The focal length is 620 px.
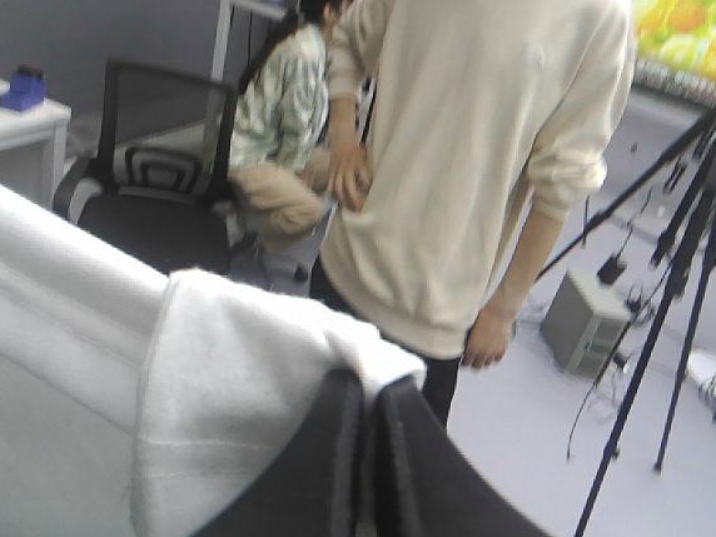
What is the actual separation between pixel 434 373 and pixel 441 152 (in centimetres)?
41.5

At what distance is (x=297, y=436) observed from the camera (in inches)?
3.66

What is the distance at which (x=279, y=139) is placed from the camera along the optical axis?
88.71 inches

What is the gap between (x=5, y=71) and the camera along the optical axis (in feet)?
7.828

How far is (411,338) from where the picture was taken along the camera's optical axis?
1.145 metres

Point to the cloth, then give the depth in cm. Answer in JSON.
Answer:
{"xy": [239, 381], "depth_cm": 12.9}

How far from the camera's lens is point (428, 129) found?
3.459 feet

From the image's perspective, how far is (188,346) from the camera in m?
0.131

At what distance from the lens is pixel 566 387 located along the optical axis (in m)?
2.538

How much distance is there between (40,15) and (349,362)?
281.7cm

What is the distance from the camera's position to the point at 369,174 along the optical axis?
1.157m

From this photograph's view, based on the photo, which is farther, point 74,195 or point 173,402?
point 74,195

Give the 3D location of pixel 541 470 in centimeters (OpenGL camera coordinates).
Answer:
(61.0, -67.0, -208.7)

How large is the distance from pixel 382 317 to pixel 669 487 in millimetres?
1613

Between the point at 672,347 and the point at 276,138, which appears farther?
the point at 672,347

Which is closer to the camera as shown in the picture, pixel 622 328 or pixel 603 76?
pixel 603 76

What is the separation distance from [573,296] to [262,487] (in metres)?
2.727

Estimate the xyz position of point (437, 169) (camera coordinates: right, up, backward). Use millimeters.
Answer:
(136, 170, -1055)
